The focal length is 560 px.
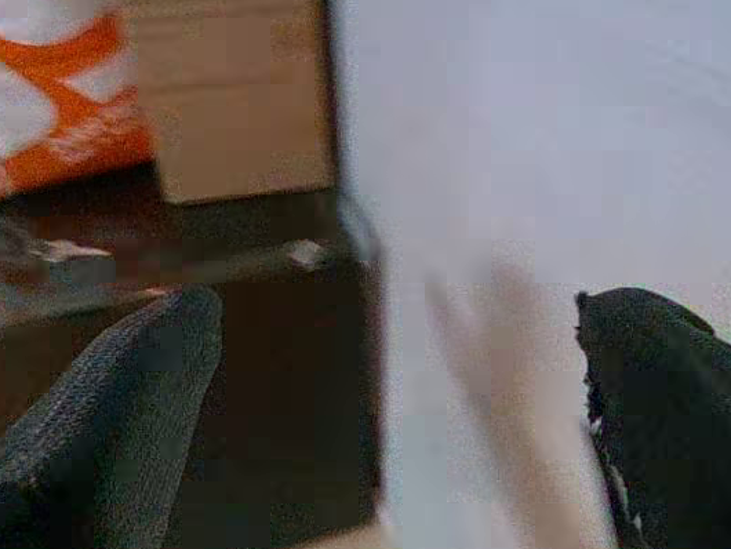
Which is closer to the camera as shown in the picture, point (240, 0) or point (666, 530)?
point (666, 530)

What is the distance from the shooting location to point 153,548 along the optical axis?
73 millimetres

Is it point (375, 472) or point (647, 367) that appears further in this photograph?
point (375, 472)

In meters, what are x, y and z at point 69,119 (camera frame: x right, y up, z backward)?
(-0.319, 0.168, -0.590)

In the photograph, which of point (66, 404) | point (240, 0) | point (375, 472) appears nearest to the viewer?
point (66, 404)

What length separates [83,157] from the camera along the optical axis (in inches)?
24.35

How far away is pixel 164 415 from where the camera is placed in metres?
0.076

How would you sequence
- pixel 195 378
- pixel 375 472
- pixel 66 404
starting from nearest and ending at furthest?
pixel 66 404 → pixel 195 378 → pixel 375 472

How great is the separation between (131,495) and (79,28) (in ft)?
2.011

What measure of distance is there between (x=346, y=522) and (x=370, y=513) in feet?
0.121

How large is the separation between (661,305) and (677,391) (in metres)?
0.017

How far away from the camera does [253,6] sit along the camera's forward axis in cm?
48.9

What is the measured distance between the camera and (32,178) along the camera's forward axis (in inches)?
23.91

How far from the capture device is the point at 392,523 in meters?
0.787

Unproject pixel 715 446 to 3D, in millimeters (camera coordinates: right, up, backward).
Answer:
(43, -21, -70)

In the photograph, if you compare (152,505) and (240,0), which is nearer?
(152,505)

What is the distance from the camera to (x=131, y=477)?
67mm

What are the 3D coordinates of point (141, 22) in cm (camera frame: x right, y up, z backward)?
(-19.7, 22.1, -47.7)

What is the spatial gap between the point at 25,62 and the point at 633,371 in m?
0.640

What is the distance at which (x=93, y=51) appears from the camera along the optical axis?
1.847 ft

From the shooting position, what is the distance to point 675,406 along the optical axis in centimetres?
7.7

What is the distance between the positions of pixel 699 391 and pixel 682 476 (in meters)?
0.013

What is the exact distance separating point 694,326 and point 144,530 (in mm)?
82
